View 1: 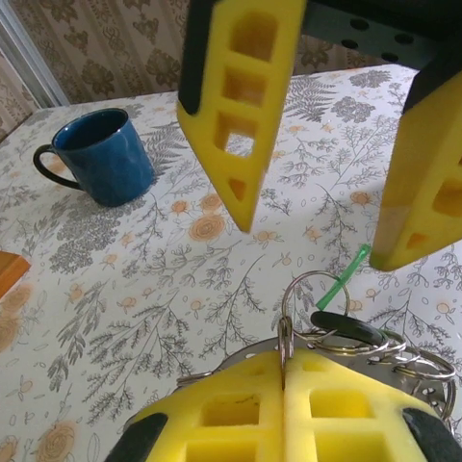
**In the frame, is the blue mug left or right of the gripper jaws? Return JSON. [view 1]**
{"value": "left"}

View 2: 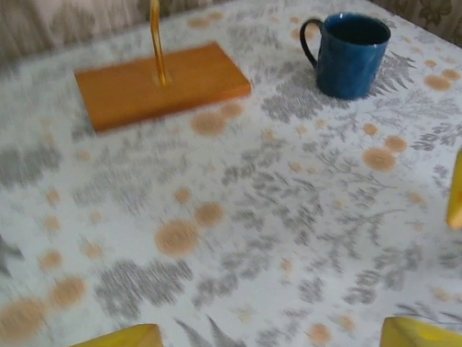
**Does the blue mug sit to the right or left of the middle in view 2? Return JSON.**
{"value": "right"}

